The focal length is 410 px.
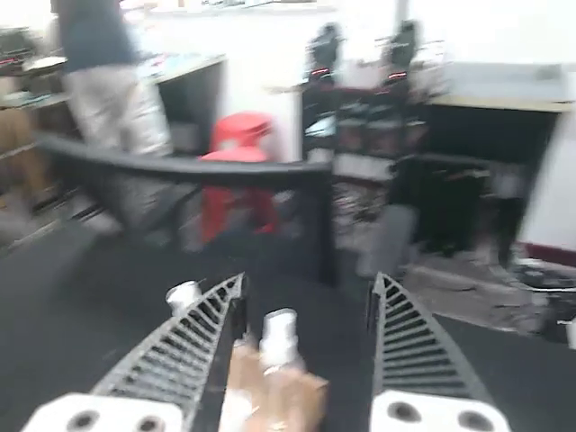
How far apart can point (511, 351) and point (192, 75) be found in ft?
7.06

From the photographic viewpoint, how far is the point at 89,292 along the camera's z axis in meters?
0.57

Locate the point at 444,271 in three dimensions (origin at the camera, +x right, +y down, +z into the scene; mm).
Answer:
(621, 232, 1565)

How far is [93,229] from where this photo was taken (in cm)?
70.1

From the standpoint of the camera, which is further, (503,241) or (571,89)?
(503,241)

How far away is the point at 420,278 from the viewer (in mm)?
1542

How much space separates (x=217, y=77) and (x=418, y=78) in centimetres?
133.9

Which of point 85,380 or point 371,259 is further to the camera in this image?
point 371,259

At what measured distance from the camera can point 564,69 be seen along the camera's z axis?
1.43 meters

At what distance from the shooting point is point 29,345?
0.50 meters

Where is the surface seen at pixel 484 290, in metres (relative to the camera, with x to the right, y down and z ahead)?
(0.725, 0.284, 1.463)

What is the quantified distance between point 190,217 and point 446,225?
134.2 centimetres

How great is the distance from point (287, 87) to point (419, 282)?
0.87 m

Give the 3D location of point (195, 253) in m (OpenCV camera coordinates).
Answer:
(-0.134, 0.066, 0.630)

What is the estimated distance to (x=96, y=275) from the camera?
59.8 cm

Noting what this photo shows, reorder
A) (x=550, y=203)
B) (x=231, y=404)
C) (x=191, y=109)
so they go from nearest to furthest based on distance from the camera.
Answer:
(x=231, y=404) → (x=550, y=203) → (x=191, y=109)

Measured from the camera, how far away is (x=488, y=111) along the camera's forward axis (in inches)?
55.88

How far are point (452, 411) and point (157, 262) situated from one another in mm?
587

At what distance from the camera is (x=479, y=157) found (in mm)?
1499

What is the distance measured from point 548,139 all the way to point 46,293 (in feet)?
4.93

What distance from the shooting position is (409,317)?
0.346 ft

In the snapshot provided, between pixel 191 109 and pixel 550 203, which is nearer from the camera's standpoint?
pixel 550 203

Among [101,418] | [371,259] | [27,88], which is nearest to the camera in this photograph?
[101,418]
